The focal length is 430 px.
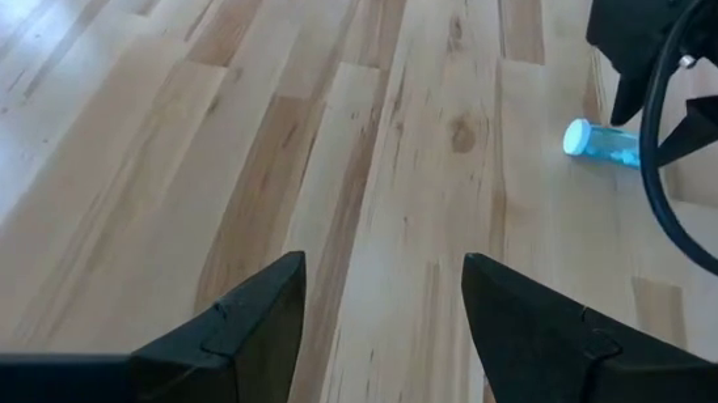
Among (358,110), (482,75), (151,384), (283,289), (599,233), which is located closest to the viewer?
(151,384)

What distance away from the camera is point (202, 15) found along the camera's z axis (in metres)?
0.376

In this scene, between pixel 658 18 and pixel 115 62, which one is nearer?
pixel 658 18

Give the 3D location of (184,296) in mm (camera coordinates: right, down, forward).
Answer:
(-104, 56, 250)

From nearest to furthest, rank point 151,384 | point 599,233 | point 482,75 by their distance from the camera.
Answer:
point 151,384, point 599,233, point 482,75

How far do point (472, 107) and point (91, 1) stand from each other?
351 mm

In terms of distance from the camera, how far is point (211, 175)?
0.292 m

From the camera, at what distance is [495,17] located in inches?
15.79

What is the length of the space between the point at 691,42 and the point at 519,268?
0.508 feet

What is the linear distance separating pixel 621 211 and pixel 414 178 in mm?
148

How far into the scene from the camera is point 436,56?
36.8 centimetres

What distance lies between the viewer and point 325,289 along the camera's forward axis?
0.258 metres

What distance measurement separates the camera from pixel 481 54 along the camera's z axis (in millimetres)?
374

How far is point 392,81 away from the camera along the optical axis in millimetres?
349

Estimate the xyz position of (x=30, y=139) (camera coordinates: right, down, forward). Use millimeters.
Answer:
(-235, -44, 297)

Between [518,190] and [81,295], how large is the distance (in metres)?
0.289

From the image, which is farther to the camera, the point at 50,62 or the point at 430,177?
the point at 50,62

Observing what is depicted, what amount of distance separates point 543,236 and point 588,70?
0.182 metres

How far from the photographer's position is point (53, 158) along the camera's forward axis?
0.290 metres

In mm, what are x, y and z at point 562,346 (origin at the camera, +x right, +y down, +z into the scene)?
(32, 23, 67)

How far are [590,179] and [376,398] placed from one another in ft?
0.714

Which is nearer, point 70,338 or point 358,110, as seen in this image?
point 70,338

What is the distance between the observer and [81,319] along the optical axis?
23.9cm
